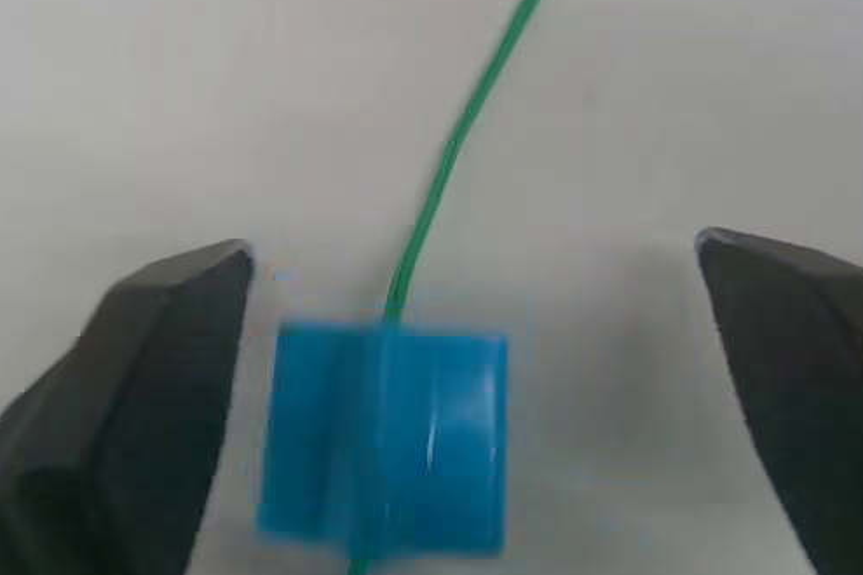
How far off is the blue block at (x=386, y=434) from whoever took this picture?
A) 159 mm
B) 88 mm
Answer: B
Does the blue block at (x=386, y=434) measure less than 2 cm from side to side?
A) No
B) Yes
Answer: A
